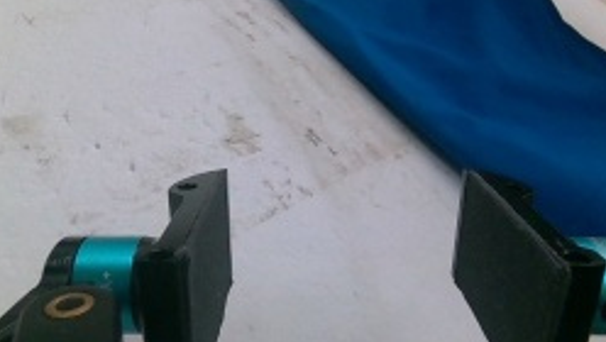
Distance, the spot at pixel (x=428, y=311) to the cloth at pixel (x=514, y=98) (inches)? approx 5.9 inches
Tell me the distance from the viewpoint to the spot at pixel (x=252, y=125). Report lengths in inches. Somewhere near 8.3 inches.
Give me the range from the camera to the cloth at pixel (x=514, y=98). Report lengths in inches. 11.1 inches or so.
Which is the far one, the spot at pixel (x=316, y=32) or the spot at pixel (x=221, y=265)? The farther one is the spot at pixel (x=316, y=32).
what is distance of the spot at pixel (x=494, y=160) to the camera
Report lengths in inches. Approximately 9.2 inches.
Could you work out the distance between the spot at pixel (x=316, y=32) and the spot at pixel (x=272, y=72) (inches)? Roughly 1.7 inches in a straight line.
